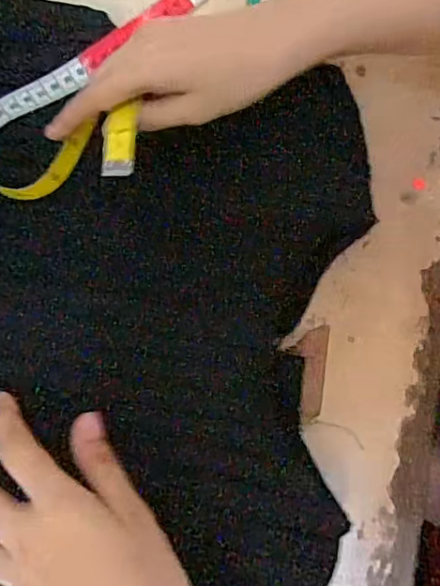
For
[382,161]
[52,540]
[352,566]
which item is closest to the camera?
[52,540]

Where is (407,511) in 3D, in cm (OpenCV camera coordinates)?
(10.0, 11.5, 29.7)

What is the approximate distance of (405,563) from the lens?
0.953 ft

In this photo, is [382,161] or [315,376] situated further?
[382,161]

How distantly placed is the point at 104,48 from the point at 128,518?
286 millimetres

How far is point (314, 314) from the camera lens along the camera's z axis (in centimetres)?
32.8

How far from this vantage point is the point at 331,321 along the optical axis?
1.070 ft

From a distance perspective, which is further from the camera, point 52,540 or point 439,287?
point 439,287

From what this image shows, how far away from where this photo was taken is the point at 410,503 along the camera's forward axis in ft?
0.982

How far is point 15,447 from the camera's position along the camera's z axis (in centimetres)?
28.6

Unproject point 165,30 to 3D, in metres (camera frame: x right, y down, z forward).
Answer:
(-0.029, -0.143, 0.289)

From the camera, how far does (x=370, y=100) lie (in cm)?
37.1

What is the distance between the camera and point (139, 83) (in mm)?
295

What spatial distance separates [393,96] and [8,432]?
0.318 metres

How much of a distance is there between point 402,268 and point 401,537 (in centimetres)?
15.0

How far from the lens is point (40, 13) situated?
0.387m

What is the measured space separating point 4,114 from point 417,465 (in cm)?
33.5

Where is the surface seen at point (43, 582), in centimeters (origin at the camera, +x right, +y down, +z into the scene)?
(-7.6, 12.5, 25.3)

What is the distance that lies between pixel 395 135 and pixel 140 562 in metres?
0.294

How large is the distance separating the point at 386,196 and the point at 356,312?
0.081m

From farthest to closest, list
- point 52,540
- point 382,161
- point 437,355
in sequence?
point 382,161 → point 437,355 → point 52,540

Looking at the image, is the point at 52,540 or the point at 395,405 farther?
the point at 395,405

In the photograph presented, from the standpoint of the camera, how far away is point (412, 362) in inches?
12.42
